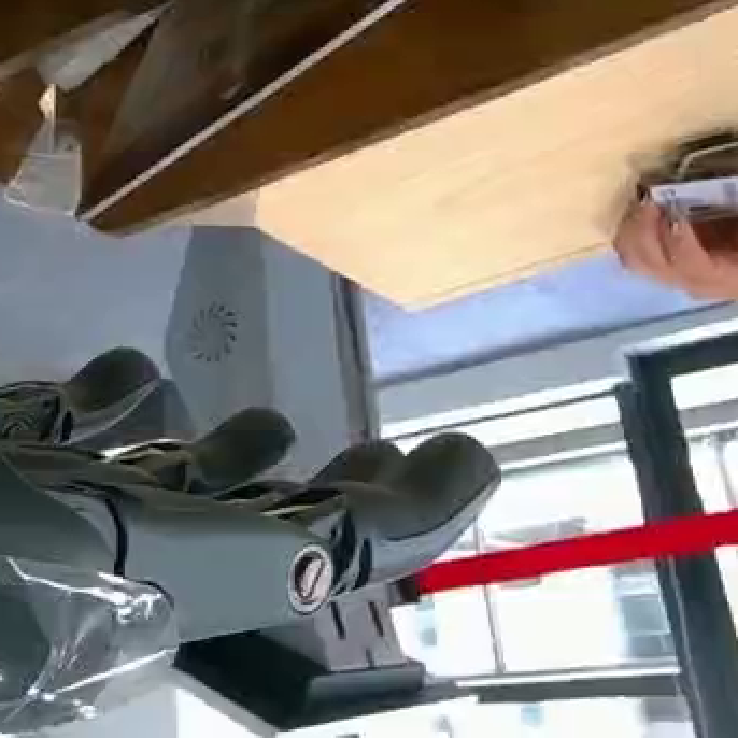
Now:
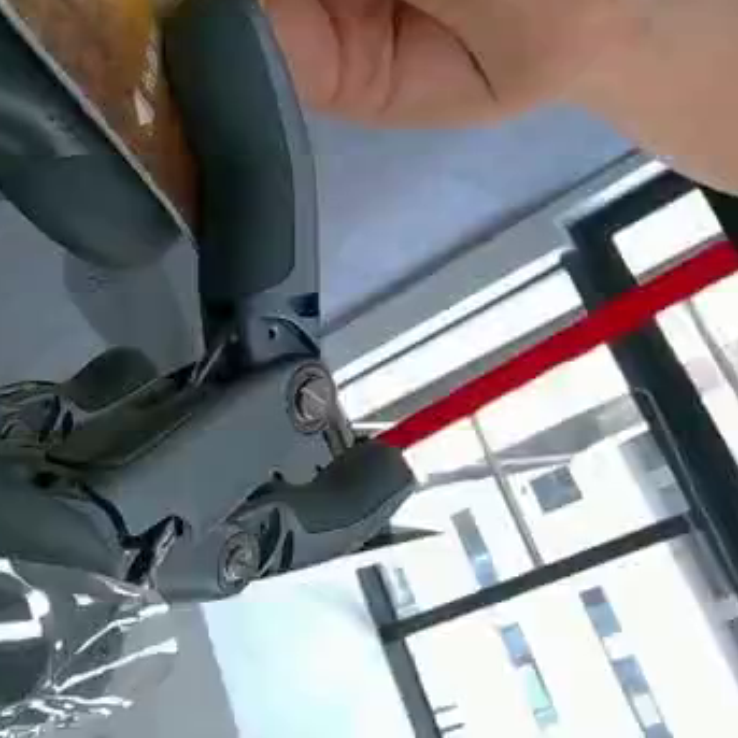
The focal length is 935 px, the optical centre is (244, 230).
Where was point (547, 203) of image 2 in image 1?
[618, 329]
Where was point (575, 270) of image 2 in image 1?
[624, 399]
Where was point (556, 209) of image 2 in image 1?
[624, 338]
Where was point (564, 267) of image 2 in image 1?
[614, 394]
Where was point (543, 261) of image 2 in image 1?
[595, 384]
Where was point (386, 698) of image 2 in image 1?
out of view
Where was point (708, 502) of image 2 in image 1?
[699, 666]
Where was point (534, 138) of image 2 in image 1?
[627, 270]
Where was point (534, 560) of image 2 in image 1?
[506, 672]
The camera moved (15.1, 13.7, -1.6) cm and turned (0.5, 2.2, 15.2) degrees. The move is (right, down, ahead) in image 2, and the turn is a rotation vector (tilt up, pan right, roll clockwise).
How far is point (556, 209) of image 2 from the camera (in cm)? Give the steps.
Same point in image 1: (624, 338)
Lens distortion: small
With the camera's turn undone = (624, 338) rotated by (-0.5, -2.2, -15.2) degrees = (599, 247)
Disparity in x = 599 - 556 = 43 px
Pixels from centre = 599 - 244 = 355 px
Depth = (focal length × move right - pixels from centre × move ahead) / disparity = (935 × 15.1 - 355 × (-1.6)) / 43 = (14118.5 - (-568)) / 43 = 14686.5 / 43 = 341.5 cm
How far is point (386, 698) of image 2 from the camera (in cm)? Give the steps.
Same point in image 1: out of view, so can't triangulate
Depth by eye ≈ 353.9 cm
